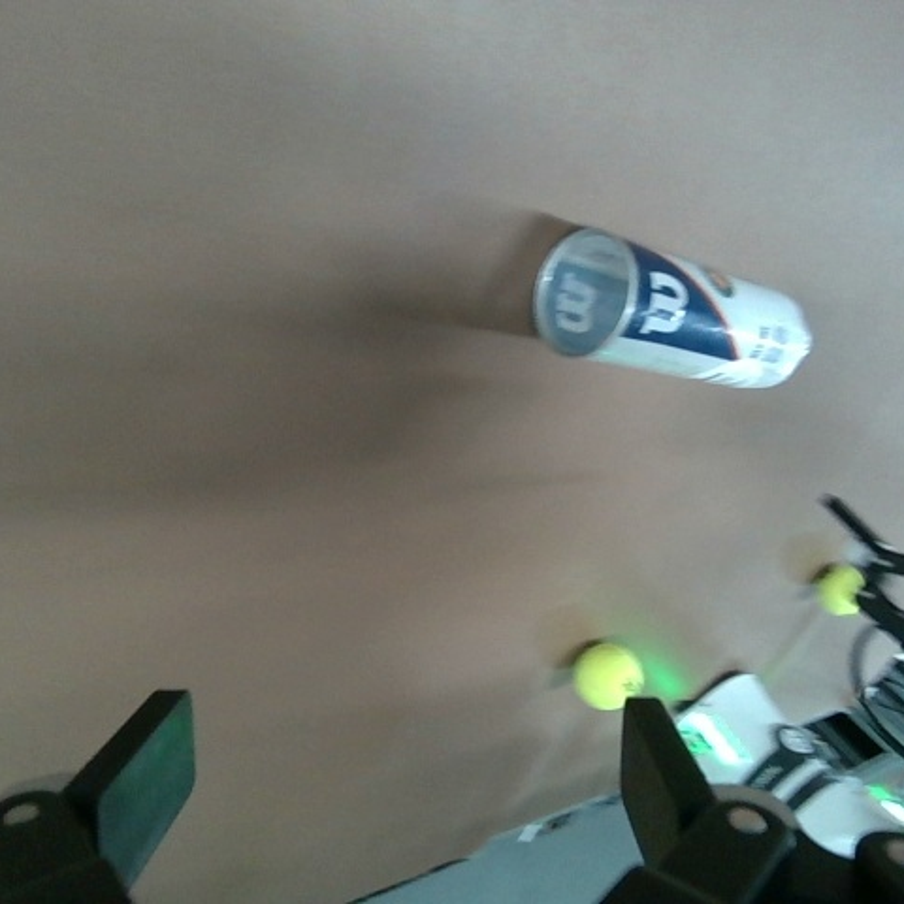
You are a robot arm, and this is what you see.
[request] How far must the end effector move forward until its tips are level with the can? Report lengths in centimeters. A rough figure will do. Format: JSON
[reply] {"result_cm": 26}
[request] For a straight-on approach to the can, what lateral and vertical repositioning does the gripper need first? Report lengths in centimeters. A rough figure will do. Format: JSON Positive means right and down.
[reply] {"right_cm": 10, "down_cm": -13}
